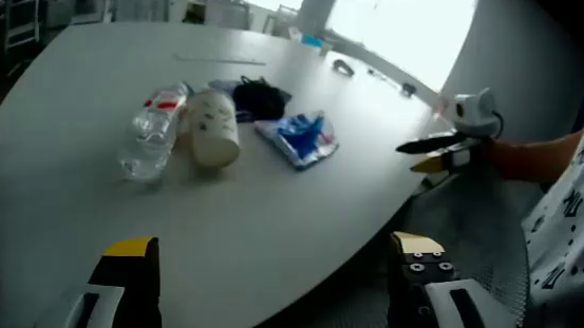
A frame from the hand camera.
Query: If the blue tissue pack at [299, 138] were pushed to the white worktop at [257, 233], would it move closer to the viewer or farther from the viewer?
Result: Closer.
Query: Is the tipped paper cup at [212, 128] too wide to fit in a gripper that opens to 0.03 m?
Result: Yes.
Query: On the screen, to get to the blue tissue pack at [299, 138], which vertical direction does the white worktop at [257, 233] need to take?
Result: Up.
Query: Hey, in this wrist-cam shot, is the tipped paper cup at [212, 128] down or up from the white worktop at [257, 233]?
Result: Up.
